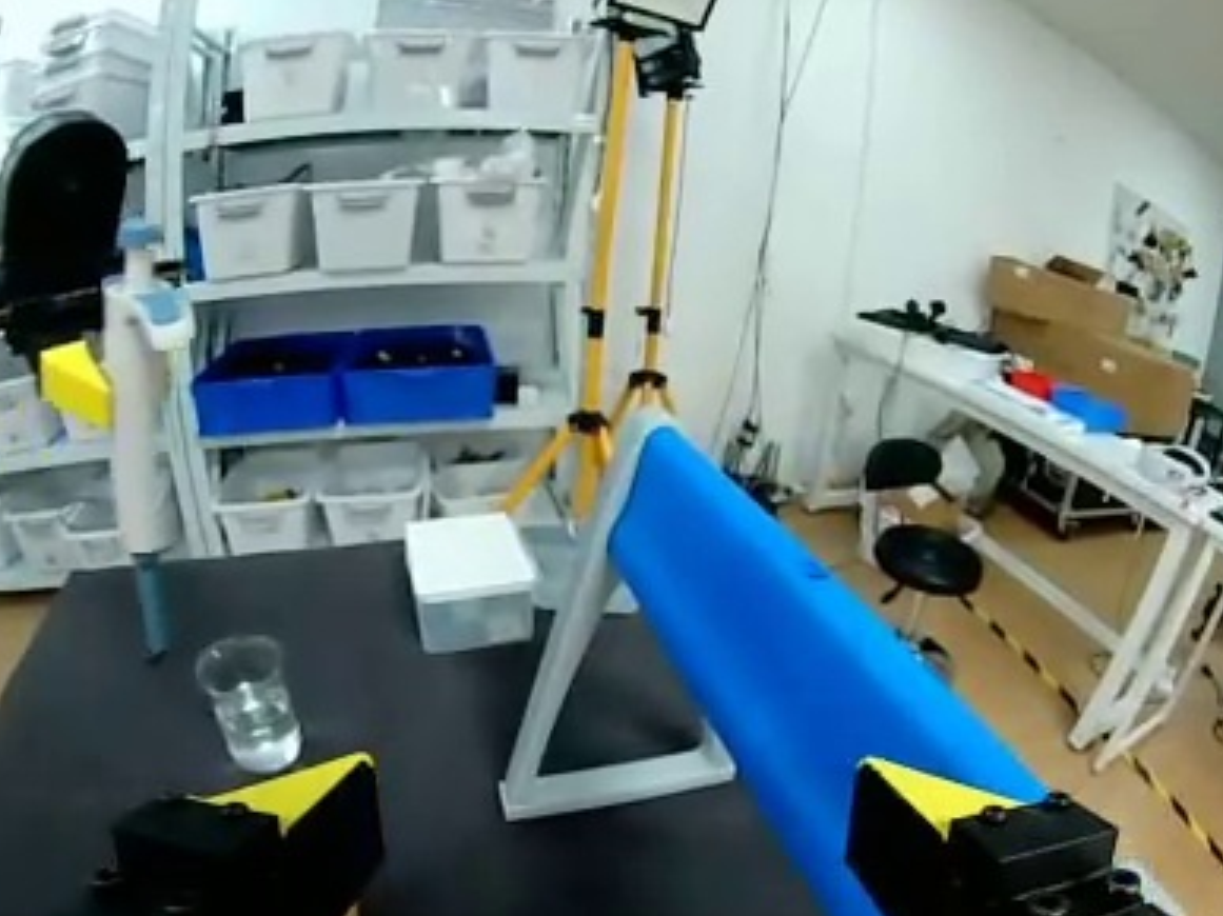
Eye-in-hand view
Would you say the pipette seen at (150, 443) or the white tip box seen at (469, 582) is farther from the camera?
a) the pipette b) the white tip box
b) the white tip box
